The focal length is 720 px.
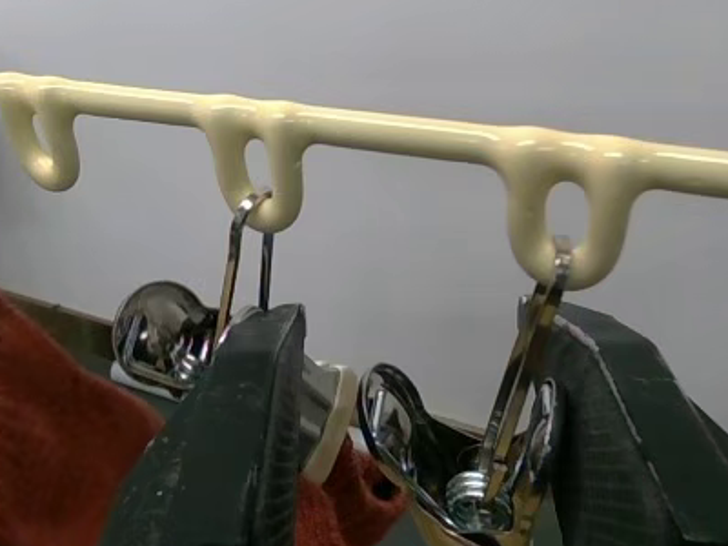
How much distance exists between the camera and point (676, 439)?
0.068 meters

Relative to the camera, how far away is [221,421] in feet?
0.231

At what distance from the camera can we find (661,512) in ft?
0.206

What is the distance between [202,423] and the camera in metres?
0.071

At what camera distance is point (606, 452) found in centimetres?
7.5

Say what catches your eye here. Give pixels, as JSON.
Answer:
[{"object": "metal clip", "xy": [488, 532]}]
